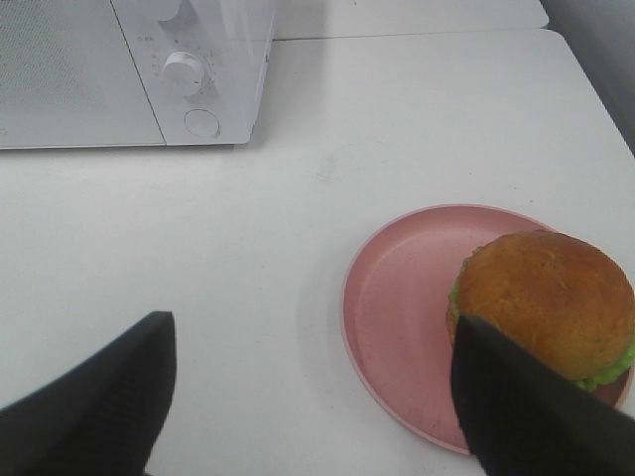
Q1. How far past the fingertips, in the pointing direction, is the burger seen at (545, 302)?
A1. 13.8 cm

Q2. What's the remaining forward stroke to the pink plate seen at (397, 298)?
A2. 24.7 cm

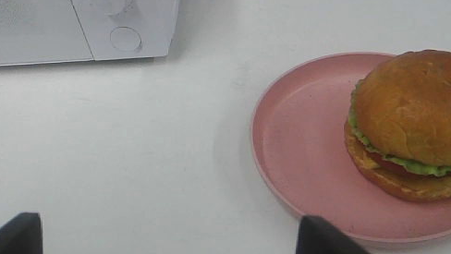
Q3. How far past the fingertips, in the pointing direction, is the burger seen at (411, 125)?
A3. 21.1 cm

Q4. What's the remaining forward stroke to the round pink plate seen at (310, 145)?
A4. 29.1 cm

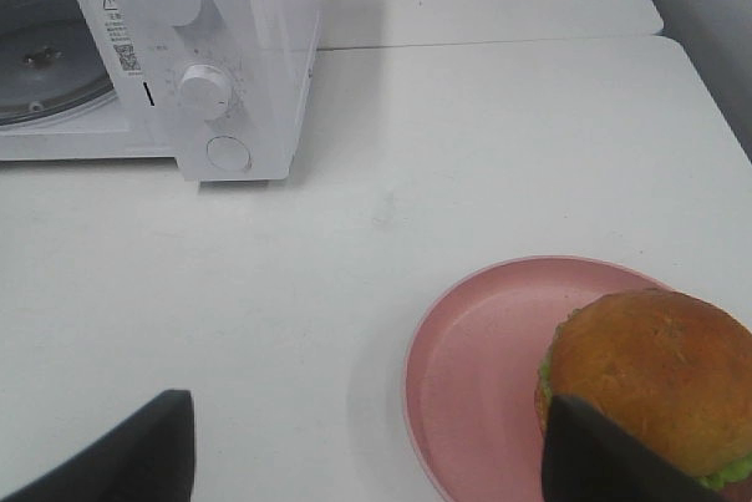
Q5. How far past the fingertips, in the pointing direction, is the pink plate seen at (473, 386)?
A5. 24.0 cm

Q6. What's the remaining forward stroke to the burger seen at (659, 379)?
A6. 13.8 cm

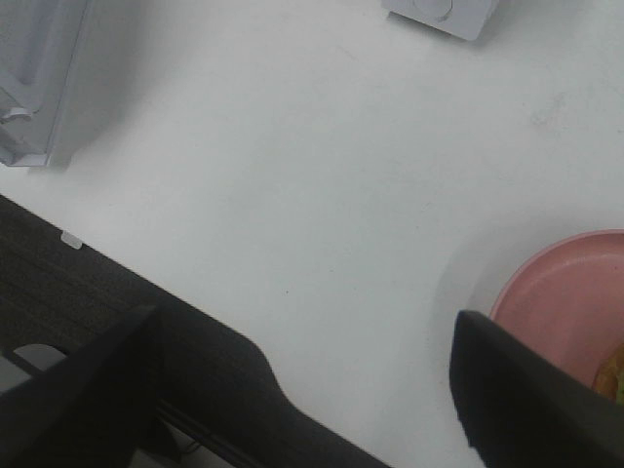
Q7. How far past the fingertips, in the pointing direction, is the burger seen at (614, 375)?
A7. 15.2 cm

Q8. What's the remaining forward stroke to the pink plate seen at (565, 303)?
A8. 20.6 cm

